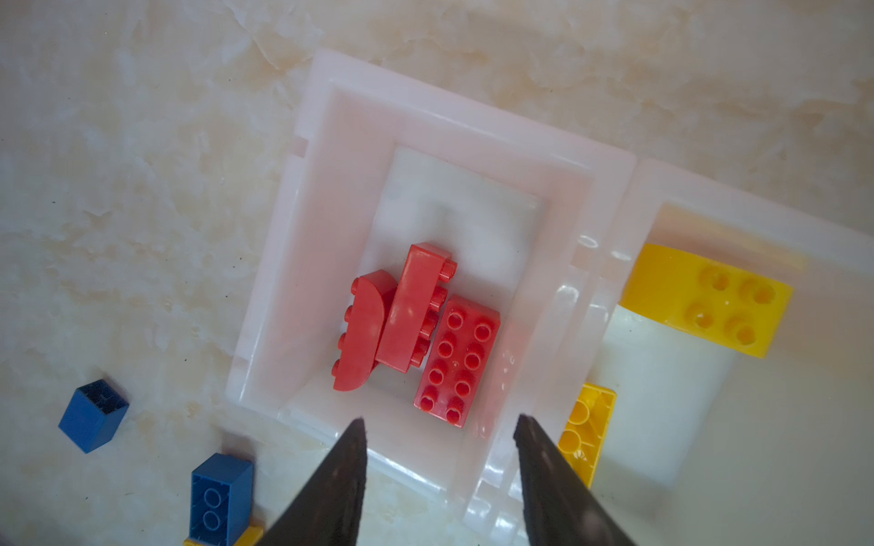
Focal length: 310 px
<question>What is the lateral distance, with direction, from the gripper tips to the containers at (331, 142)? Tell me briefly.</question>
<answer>About 4.3 centimetres to the left.</answer>
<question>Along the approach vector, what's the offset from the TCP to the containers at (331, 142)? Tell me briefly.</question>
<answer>7.0 centimetres more.</answer>
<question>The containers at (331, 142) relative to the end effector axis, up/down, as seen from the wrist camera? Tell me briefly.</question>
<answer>7.2 centimetres up in the tool frame.</answer>
